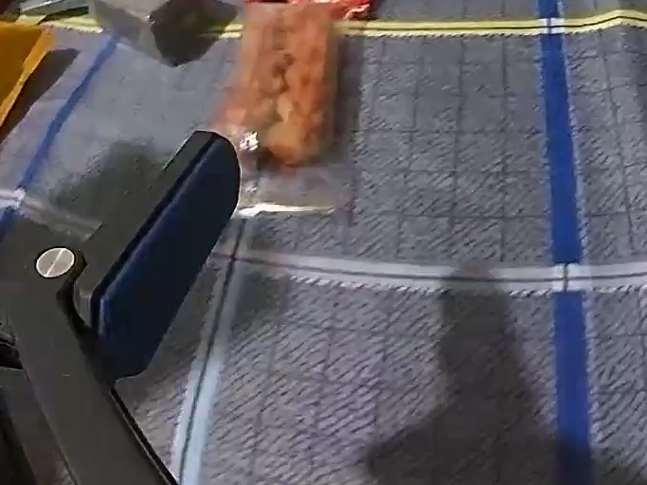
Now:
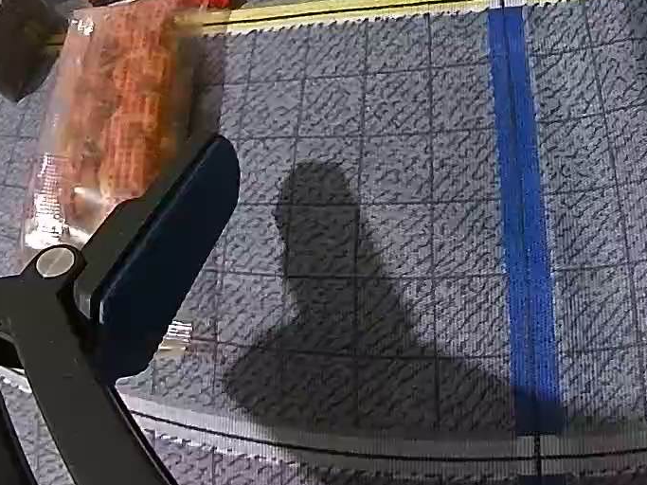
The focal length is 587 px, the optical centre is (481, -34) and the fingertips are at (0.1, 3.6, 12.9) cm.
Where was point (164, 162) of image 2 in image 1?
[325, 100]
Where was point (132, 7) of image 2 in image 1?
[299, 7]
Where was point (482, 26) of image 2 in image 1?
[537, 42]
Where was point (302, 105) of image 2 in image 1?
[419, 78]
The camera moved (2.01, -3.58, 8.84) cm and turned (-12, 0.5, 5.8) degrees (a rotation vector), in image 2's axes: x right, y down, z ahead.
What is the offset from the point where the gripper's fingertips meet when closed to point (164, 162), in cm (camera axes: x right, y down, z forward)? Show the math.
In image 1: (325, 100)
Lens distortion: too large to triangulate
Depth by eye ≈ 11.7 cm
Right of the camera ≈ -7.4 cm
Down from the camera ≈ 4.6 cm
Offset = (right, down, depth) - fingertips = (-7.4, 4.6, 11.7) - (0.1, 3.6, 12.9) = (-7.5, 1.0, -1.2) cm
Between the fingers? no
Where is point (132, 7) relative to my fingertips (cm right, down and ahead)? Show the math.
In image 1: (299, 7)
Lens distortion: too large to triangulate
Depth by eye ≈ 14.1 cm
Right of the camera ≈ -9.7 cm
Down from the camera ≈ 1.1 cm
Offset = (right, down, depth) - fingertips = (-9.7, 1.1, 14.1) - (0.1, 3.6, 12.9) = (-9.8, -2.5, 1.2) cm
Between the fingers? no
